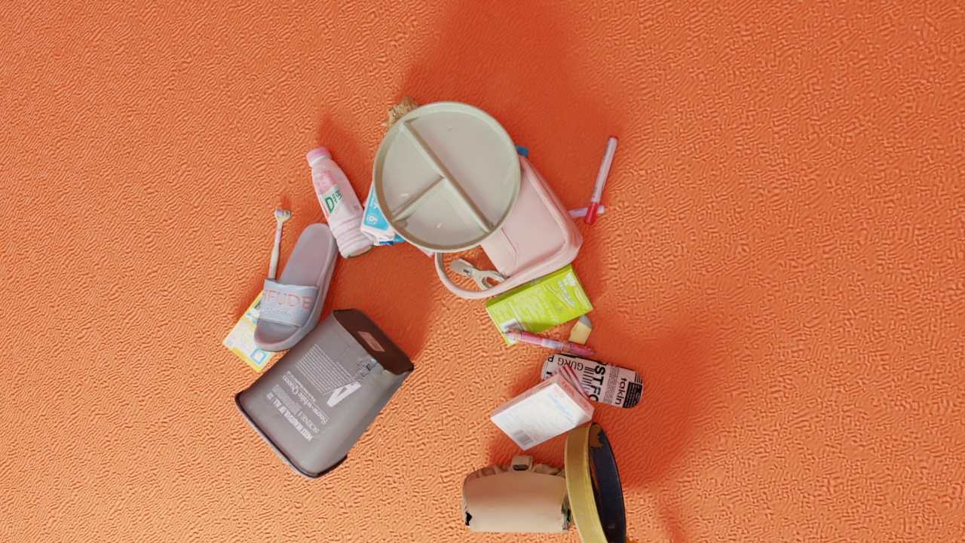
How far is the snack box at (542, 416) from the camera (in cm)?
111.5
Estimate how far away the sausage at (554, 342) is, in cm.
112.5
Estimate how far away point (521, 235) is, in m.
1.06
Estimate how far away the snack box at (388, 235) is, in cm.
119.0
